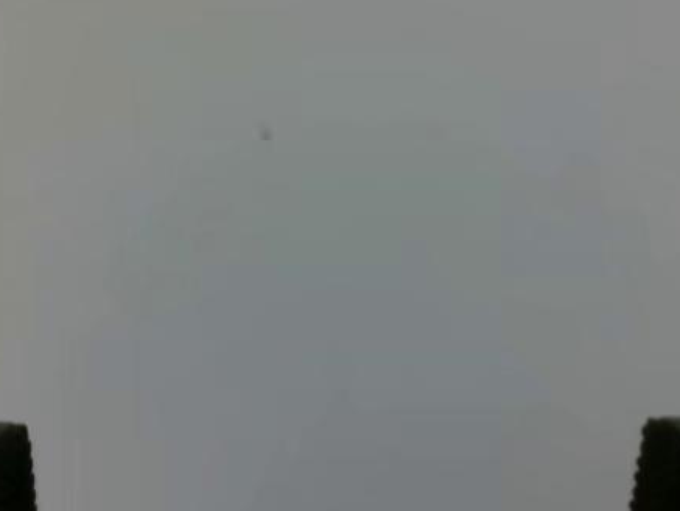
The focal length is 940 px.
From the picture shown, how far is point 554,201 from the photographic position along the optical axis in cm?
34.5

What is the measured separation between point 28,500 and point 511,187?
0.255 meters

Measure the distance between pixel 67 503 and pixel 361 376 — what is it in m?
0.105

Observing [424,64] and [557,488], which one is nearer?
[557,488]

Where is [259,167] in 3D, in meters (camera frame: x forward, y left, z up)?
(0.350, 0.030, 0.033)

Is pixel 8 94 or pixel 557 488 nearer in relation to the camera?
pixel 557 488

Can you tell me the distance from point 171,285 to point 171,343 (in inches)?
0.82

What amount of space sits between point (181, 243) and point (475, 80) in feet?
0.419

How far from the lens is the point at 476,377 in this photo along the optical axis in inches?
12.81

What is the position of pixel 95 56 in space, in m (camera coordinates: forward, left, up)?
(0.364, 0.095, 0.077)

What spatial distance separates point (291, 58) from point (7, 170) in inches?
4.54

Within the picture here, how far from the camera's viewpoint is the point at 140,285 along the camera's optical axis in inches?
13.19

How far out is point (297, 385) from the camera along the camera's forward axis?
32.4cm

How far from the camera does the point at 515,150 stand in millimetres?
351

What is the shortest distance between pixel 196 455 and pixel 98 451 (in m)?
0.033

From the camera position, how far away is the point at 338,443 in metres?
0.318

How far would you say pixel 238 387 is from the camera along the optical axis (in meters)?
0.324

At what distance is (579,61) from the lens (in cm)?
36.2

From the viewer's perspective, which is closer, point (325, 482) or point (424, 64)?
point (325, 482)

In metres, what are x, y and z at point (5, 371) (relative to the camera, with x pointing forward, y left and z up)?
(0.325, 0.115, -0.040)

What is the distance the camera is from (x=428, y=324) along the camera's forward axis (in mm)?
331
